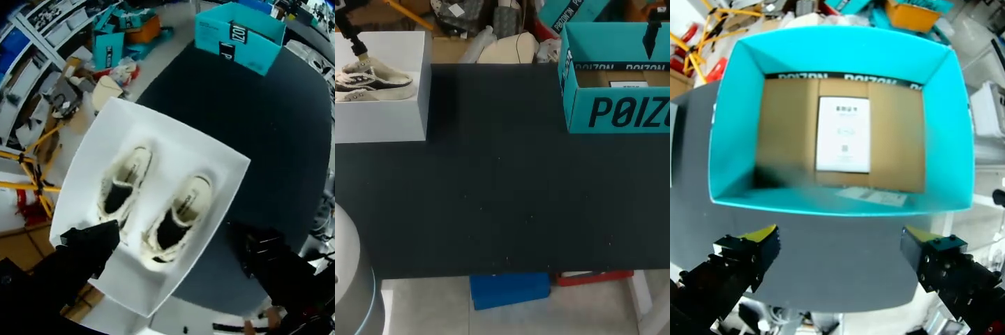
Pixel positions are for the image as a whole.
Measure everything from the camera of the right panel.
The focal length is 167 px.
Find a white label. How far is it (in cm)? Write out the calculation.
Location: (843, 134)
Opposite edges: (817, 134), (870, 135)
Span in the image = √((870 - 817)² + (135 - 134)²) = 53 px
Real span ≈ 11.4 cm
Distance from the camera = focal length · real span / span in the image = 167 · 11.4 / 53 = 35.9 cm
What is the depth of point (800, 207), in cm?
19.1
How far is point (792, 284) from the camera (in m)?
0.350
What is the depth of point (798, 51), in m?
0.250
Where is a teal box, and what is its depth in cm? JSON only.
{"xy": [724, 126], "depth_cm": 21.6}
